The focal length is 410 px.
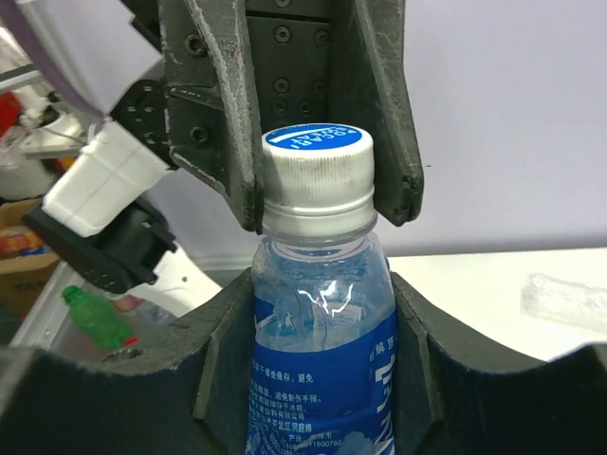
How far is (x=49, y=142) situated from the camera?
4.131ft

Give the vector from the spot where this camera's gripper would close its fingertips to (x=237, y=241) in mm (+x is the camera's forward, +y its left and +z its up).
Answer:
(708, 140, -10)

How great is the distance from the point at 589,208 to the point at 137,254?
0.733m

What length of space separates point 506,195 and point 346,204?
2.274ft

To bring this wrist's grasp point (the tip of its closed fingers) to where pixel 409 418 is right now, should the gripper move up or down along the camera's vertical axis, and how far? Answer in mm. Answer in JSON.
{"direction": "down", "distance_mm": 30}

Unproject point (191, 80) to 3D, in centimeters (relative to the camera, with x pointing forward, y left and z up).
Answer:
(14.3, 3.8, 5.0)

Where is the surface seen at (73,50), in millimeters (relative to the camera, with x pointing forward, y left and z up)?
(588, 318, 246)

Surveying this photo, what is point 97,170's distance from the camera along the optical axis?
0.345 m

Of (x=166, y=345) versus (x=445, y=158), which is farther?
(x=445, y=158)

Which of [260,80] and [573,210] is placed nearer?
[260,80]

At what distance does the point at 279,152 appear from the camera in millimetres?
95

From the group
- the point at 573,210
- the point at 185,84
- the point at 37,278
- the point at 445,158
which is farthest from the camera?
the point at 37,278

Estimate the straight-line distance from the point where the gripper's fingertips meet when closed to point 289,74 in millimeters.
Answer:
77

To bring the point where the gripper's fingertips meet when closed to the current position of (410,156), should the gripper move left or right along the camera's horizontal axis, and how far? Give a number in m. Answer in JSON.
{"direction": "right", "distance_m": 0.019}

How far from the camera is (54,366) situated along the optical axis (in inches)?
1.65

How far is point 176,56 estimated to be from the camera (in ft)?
0.460

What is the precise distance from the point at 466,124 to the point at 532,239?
314mm

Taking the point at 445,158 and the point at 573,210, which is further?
the point at 573,210

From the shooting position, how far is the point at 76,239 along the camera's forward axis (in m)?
0.422

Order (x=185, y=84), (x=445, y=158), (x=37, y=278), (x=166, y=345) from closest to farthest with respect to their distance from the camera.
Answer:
(x=166, y=345), (x=185, y=84), (x=445, y=158), (x=37, y=278)

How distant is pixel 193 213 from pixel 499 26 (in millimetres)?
601

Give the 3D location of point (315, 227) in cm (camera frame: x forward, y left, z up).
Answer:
(9.8, -0.3, 0.0)

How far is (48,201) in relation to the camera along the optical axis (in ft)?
1.311

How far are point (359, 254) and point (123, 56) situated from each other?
60.4cm

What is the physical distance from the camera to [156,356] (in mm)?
73

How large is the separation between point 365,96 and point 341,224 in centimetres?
4.1

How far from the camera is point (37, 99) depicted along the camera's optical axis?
49.15 inches
